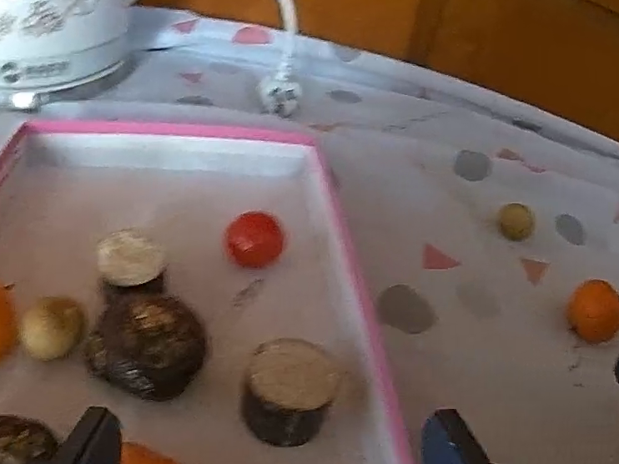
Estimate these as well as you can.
(1) The gripper is over the red tomato at [254, 239] and must go to the yellow-green round fruit at [54, 325]. Which way across the image should it move, right or left?
Solution: left
(2) If the yellow-green round fruit at [54, 325] is the target, which direction of camera turn would correct the aim, left or right?
Solution: left
